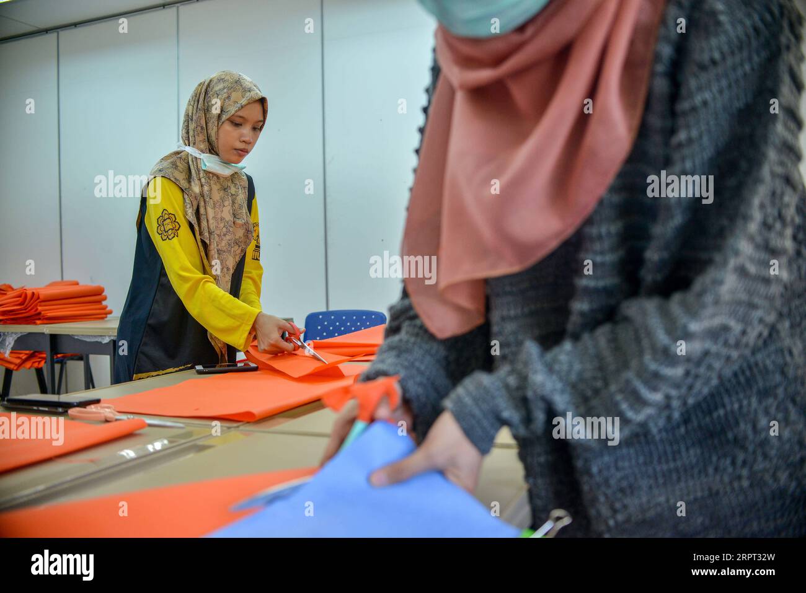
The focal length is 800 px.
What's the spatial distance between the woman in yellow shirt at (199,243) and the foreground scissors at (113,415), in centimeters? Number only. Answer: 76.4
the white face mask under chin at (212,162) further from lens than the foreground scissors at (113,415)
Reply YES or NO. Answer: YES.
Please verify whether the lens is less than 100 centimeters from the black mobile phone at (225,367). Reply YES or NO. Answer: NO.
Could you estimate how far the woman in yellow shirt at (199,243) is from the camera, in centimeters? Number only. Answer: 204.2
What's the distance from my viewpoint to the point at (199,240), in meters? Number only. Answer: 2.052
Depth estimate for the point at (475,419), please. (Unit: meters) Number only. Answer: 0.962
